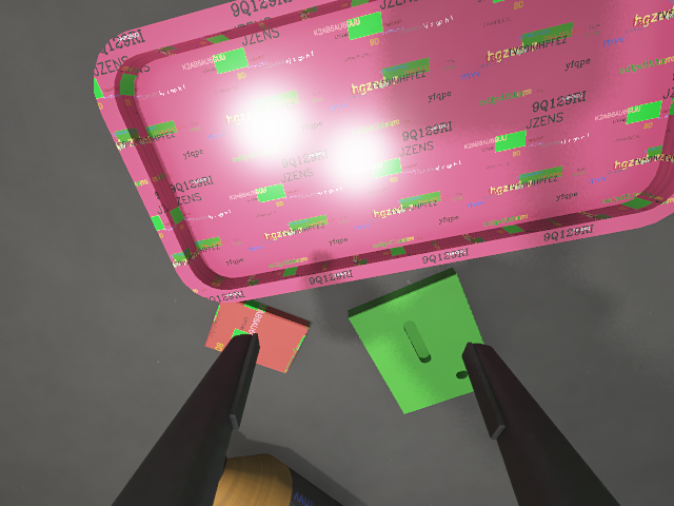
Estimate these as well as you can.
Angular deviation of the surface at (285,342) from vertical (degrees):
90
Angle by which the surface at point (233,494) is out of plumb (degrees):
31
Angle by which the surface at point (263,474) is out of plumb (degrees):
7
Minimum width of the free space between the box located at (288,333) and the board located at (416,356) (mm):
25
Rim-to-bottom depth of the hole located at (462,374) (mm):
6
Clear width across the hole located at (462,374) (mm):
8
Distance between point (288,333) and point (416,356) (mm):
82
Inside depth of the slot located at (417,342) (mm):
5
